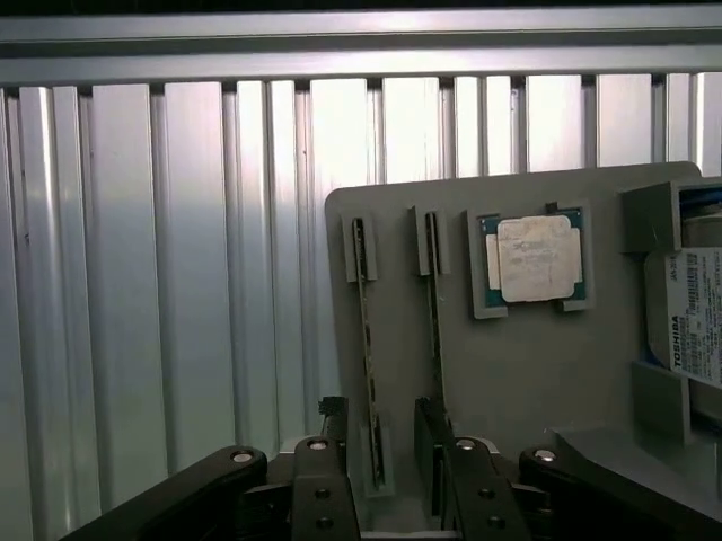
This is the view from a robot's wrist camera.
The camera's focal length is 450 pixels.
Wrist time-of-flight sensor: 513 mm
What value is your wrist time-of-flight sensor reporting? My wrist time-of-flight sensor is reporting 513 mm.
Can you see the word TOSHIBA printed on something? Yes, TOSHIBA is printed on a white label at the right.
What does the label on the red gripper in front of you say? The gripper is black, with no visible label.
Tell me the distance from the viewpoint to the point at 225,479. 89 mm
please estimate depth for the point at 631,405 244 mm
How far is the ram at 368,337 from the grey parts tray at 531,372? 92 mm
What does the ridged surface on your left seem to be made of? It seems to be made of shiny metal, possibly aluminium.
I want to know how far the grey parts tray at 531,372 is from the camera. 242 mm
